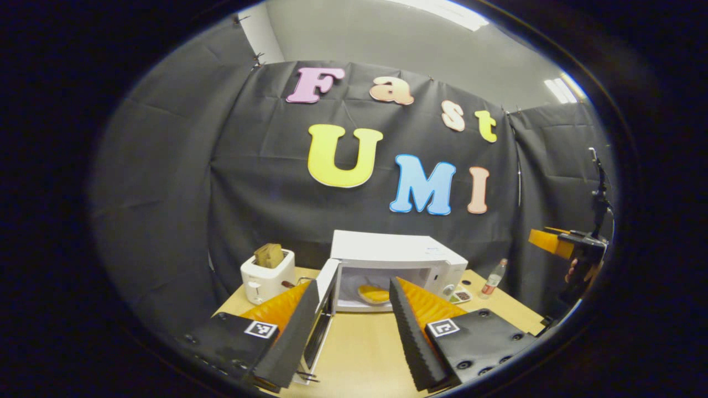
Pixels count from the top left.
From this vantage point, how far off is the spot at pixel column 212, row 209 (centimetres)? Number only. 68.0
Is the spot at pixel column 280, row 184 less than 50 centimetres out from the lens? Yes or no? no
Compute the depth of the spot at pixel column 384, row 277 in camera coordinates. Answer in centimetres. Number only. 67.5
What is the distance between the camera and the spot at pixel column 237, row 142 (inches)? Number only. 27.1
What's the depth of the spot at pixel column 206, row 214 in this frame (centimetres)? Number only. 63.9
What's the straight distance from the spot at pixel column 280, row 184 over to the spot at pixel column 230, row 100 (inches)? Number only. 24.7
